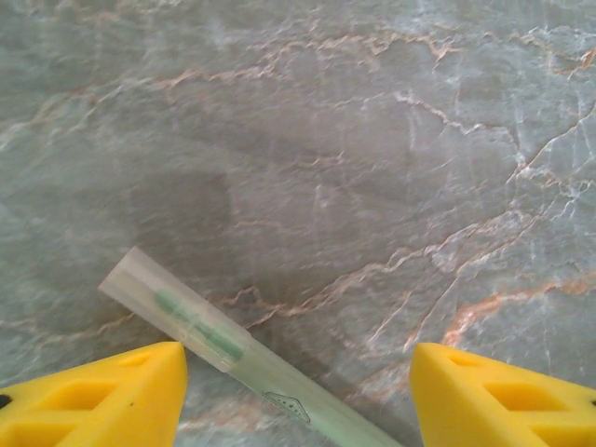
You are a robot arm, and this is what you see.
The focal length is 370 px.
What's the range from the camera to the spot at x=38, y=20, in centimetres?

Somewhere near 8.7 cm.

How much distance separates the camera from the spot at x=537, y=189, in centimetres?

The camera is 13.6 cm from the spot at x=537, y=189.

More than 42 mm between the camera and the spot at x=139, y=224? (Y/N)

Y.

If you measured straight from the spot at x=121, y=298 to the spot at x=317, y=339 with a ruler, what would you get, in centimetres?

They're about 5.7 cm apart.

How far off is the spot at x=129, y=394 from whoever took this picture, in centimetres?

The depth is 6.6 cm.

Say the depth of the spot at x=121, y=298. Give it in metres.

Around 0.094 m.

